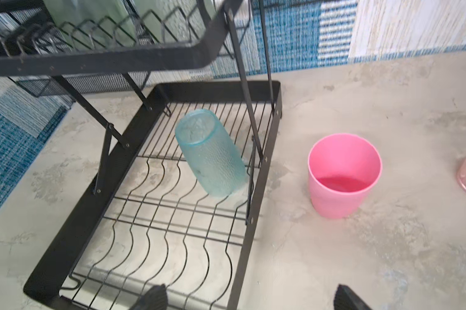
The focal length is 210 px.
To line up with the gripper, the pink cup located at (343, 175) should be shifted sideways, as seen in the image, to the left.
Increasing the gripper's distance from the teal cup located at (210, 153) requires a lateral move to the right.
